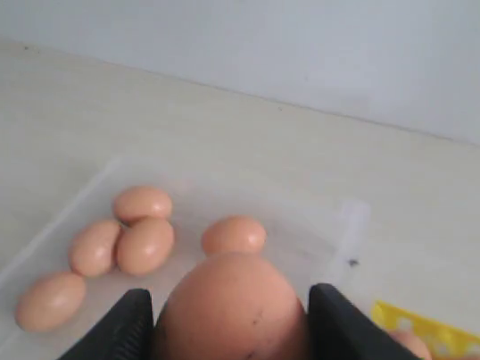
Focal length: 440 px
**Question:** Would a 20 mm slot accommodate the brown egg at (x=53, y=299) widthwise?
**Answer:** nope

